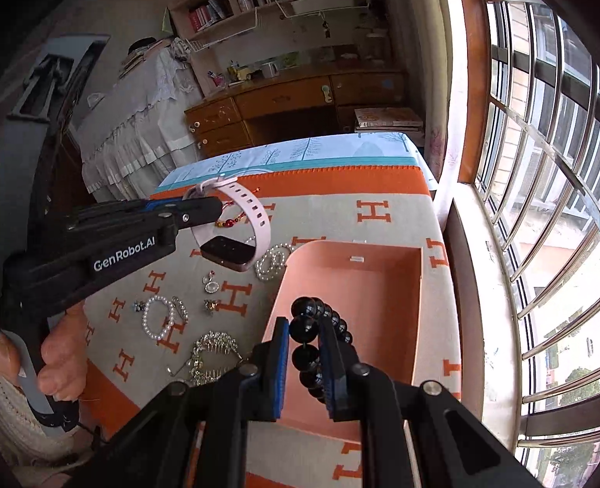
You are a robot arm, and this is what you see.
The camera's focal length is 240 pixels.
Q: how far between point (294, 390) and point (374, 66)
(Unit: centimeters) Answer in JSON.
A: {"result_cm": 120.8}
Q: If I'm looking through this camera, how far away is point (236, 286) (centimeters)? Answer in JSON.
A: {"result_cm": 29.1}
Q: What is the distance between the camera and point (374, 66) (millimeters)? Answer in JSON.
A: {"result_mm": 832}
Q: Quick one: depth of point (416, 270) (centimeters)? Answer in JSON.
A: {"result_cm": 20.6}
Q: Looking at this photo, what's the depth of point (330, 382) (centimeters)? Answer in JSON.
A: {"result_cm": 7.1}
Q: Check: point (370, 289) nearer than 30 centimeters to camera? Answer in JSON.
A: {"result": true}
